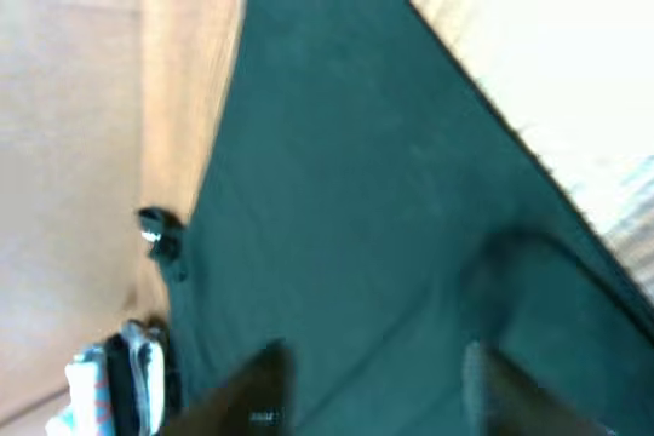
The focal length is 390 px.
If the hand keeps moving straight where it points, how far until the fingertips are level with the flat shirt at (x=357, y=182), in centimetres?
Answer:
That'd be 13.5 cm.
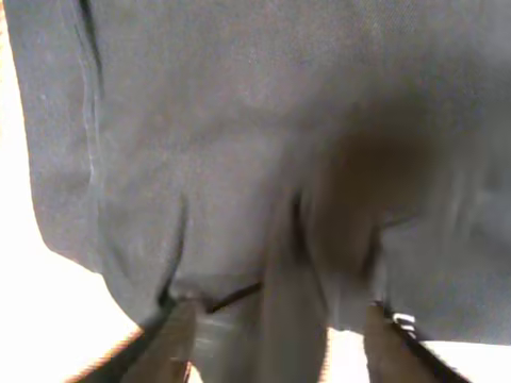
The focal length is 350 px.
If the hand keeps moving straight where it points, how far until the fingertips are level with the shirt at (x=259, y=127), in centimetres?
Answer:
That'd be 8.6 cm.
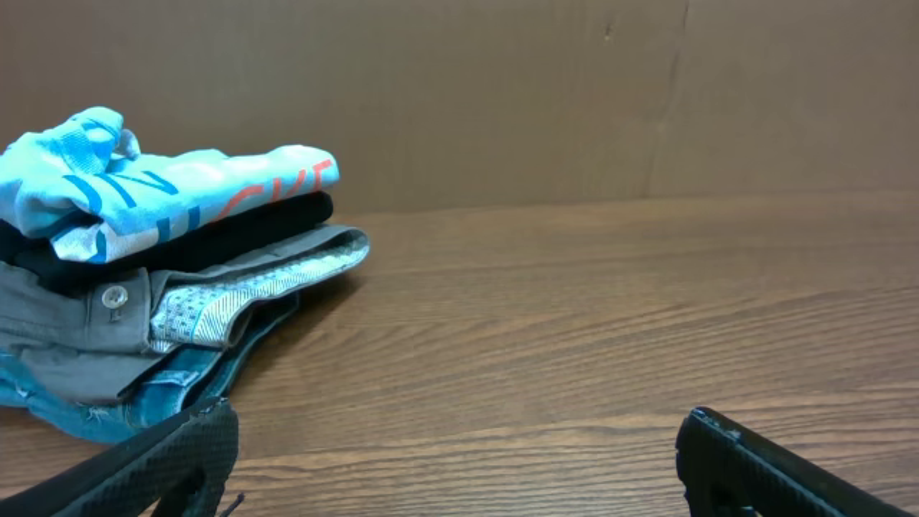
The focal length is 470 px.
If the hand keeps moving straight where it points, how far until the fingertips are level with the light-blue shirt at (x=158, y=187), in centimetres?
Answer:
That'd be 19.5 cm.
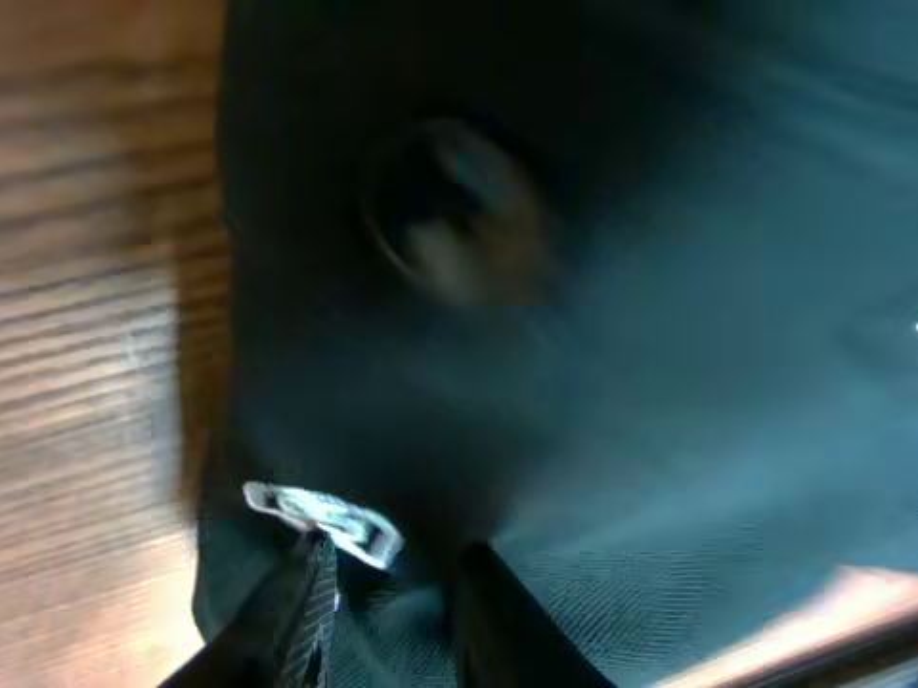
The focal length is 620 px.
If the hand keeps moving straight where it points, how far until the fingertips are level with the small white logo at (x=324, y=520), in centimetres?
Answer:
That'd be 1.4 cm.
